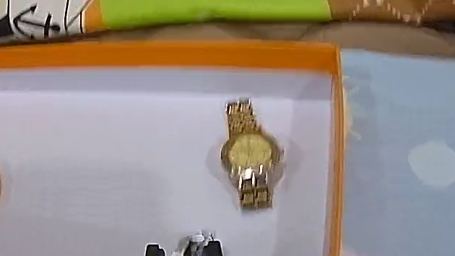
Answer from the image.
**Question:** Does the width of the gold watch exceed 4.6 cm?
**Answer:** no

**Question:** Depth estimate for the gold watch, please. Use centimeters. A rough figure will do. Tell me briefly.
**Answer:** 17 cm, roughly.

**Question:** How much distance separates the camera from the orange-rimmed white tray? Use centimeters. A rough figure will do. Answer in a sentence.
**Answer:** It's about 21 cm away.

